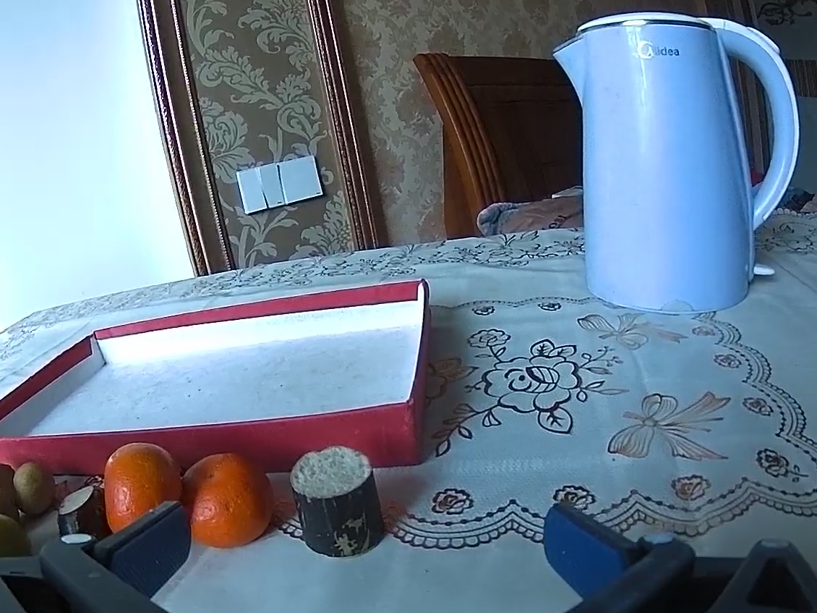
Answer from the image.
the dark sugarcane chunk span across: 1 inch
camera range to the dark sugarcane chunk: 7 inches
